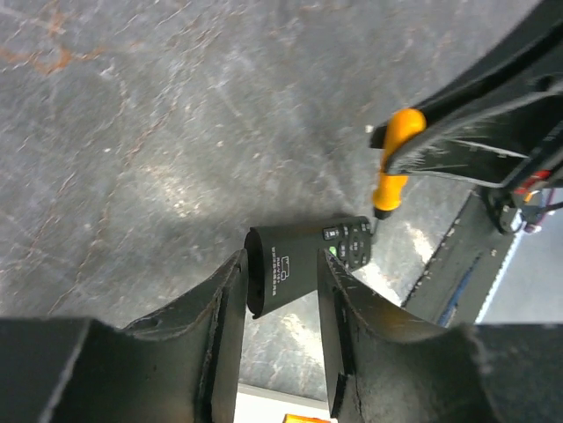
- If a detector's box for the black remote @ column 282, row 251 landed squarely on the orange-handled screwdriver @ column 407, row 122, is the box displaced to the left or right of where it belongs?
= right
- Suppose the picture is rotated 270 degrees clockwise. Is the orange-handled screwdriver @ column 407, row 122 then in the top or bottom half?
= top
